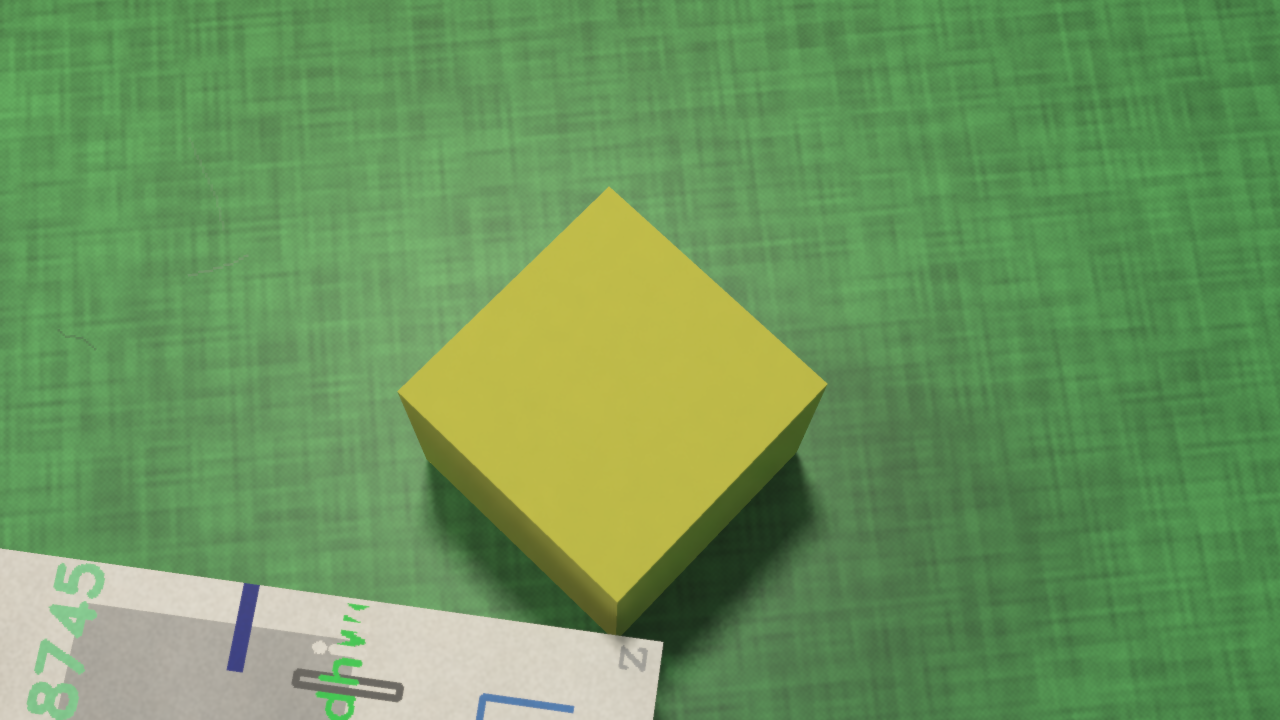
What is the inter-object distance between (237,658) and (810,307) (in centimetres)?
10.9

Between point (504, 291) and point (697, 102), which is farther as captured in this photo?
point (697, 102)

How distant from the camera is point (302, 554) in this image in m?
0.29

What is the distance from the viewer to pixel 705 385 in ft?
0.83

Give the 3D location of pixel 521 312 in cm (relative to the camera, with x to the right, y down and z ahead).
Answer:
(-1.7, -0.7, 25.6)

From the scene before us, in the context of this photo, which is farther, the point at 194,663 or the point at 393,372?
the point at 393,372

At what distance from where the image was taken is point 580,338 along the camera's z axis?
0.838 ft

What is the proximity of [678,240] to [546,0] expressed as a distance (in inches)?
1.96

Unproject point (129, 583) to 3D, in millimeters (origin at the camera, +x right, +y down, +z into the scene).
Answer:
(-73, 32, 260)

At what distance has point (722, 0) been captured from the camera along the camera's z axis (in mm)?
317

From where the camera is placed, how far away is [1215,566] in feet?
0.96

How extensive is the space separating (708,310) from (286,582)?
8.4cm

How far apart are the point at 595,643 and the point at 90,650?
0.07 m

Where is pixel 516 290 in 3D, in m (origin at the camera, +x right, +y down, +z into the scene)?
(-0.018, -0.010, 0.257)

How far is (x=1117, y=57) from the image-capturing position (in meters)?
0.32

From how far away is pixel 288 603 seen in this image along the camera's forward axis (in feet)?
0.85

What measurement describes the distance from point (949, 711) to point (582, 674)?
0.06 metres

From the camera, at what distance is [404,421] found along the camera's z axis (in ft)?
0.97

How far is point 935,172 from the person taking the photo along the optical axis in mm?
309

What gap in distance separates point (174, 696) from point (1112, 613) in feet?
0.48
